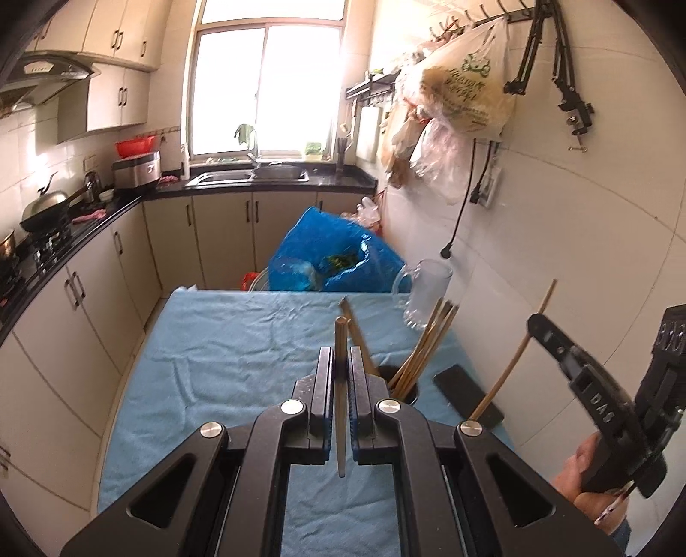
How far away does point x=305, y=347 sit from the point where this was shot? Use meters. Roughly is fine. Leave out the unit.

0.52

Need the closer of point x=232, y=357 and point x=188, y=397 to the camera.

point x=188, y=397

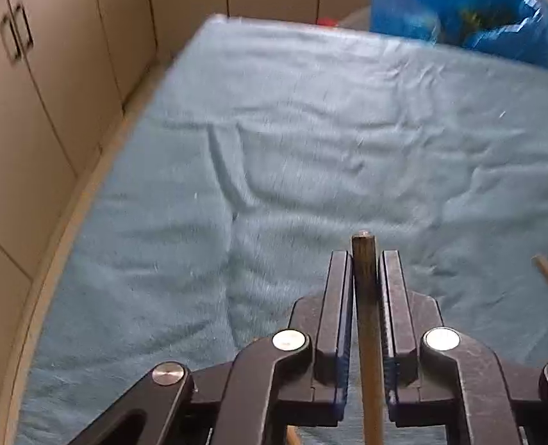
How far away does point x=228, y=116 sit from the point where this was shot? Use meters. Roughly is fine. Leave out the unit.

0.41

Need the closer of point x=420, y=213 and point x=194, y=120 to the camera.

point x=420, y=213

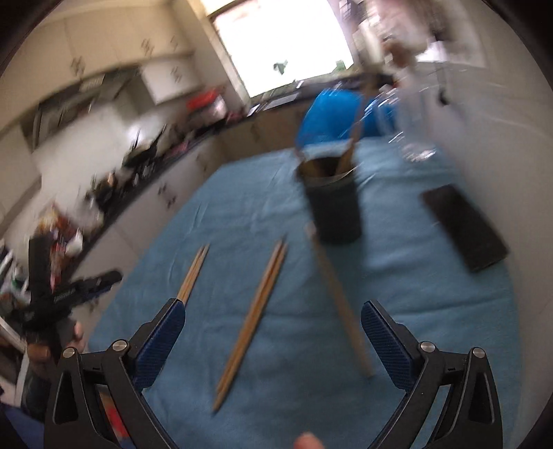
How far away does point x=108, y=156 sit from the point where this was shot? Use meters. Roughly is fine. Leave out the unit.

1.19

Need the closer of point x=373, y=214 and point x=195, y=219 to the camera.

point x=373, y=214

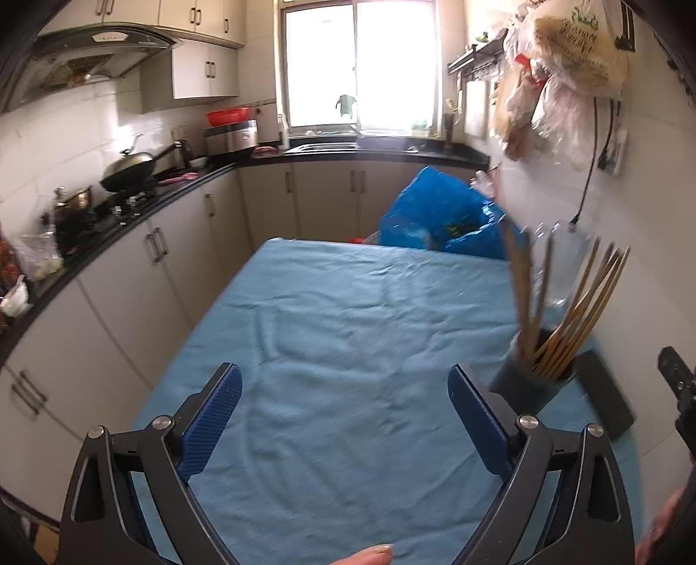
How far away does point x=241, y=255 sit from the point where this was shot? Use meters. Roughly is fine. Leave out the unit.

1.61

Need the closer of point x=446, y=290 and point x=245, y=124 to the camera.

point x=446, y=290

